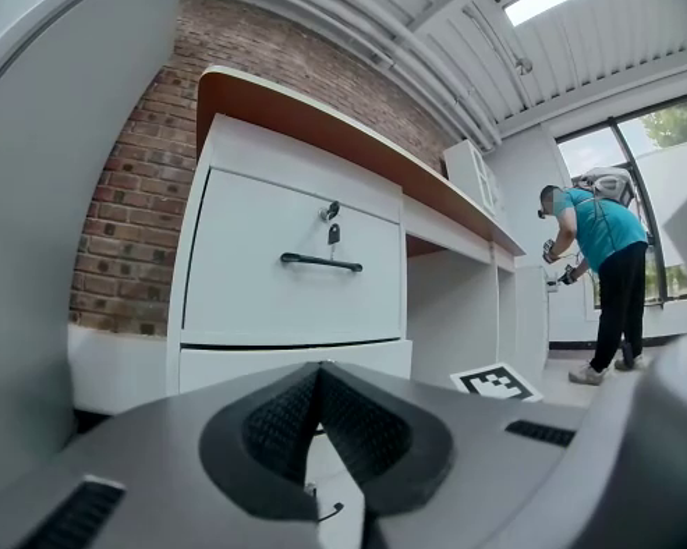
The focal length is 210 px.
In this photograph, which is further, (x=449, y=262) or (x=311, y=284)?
(x=449, y=262)

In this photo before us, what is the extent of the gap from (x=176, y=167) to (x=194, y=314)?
2.293 ft

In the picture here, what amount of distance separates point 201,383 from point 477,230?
2.267 feet

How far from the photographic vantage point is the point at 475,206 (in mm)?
425

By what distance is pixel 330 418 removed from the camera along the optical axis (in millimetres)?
98

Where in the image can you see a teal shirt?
(602, 254)

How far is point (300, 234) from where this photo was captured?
0.237 metres

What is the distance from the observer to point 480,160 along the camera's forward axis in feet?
5.247

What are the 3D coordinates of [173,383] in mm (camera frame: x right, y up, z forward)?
(-153, -105, 146)

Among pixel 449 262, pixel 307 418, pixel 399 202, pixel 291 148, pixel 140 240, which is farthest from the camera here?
pixel 449 262

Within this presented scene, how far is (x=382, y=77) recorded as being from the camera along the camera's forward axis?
139.9 centimetres

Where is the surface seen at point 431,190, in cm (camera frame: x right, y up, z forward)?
(16.9, 15.7, 37.2)

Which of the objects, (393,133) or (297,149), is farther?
(393,133)

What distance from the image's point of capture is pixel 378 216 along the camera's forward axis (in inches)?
12.53

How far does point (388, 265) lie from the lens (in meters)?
0.320

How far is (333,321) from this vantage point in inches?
10.06

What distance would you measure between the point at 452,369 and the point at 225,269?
0.815m

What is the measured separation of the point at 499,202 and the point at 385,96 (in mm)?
1525
